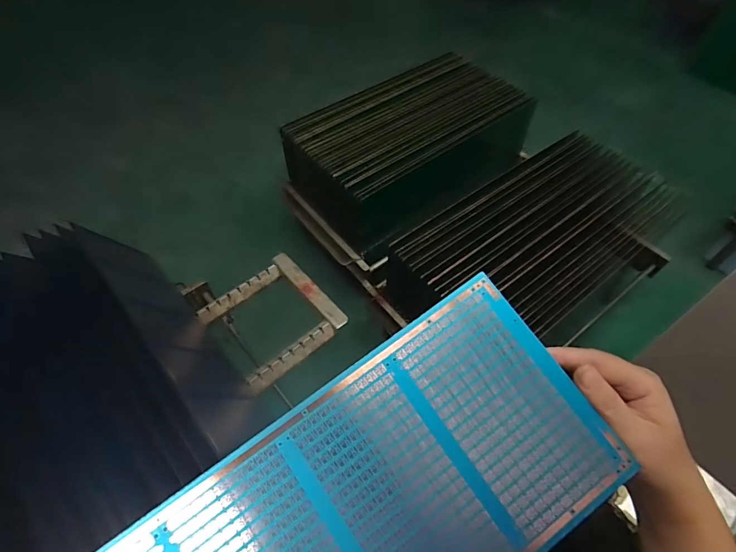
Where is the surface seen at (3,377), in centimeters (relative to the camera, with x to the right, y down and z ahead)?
(-39.8, 11.1, 44.1)

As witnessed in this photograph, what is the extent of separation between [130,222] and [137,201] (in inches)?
3.30

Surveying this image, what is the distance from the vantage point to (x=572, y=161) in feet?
2.98

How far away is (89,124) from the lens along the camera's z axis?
1368 millimetres

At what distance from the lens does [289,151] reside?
3.349 ft

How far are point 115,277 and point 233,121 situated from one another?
1.36 meters

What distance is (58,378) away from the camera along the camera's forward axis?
45.0cm

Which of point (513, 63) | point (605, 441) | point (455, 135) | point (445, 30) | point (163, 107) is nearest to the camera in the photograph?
point (605, 441)

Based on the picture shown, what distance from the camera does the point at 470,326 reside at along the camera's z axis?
275 mm

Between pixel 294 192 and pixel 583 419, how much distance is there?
986mm

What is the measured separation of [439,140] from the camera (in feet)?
3.21

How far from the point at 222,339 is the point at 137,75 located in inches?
46.49

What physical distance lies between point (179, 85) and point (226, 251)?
26.69 inches

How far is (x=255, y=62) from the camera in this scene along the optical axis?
67.36 inches

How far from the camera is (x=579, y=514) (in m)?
0.25

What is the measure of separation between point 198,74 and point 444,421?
1.76 meters

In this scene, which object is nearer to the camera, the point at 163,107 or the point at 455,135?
the point at 455,135

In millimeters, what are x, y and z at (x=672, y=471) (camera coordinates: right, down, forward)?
(197, 126, 260)

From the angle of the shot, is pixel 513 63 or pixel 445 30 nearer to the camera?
pixel 513 63

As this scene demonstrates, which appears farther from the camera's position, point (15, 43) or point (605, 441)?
point (15, 43)

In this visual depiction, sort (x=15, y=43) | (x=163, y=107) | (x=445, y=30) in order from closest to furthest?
(x=15, y=43) → (x=163, y=107) → (x=445, y=30)

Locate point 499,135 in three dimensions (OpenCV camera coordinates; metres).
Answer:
(0.360, -0.386, 1.104)

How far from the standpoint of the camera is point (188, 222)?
154.3cm
